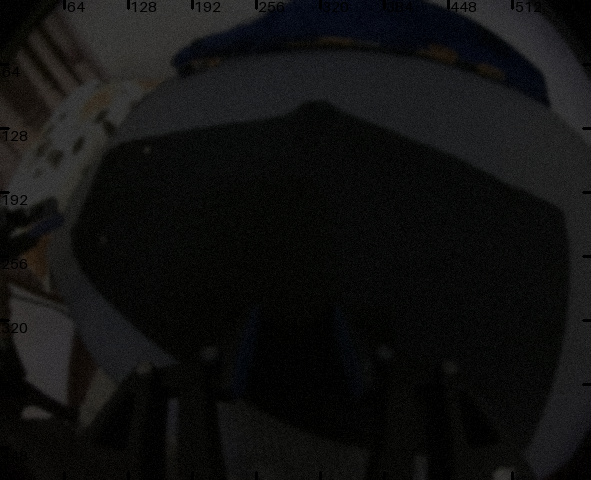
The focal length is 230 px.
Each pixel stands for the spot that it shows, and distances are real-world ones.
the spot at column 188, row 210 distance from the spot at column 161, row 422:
167 millimeters
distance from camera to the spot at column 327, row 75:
245 millimeters
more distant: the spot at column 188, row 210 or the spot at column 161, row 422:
the spot at column 188, row 210
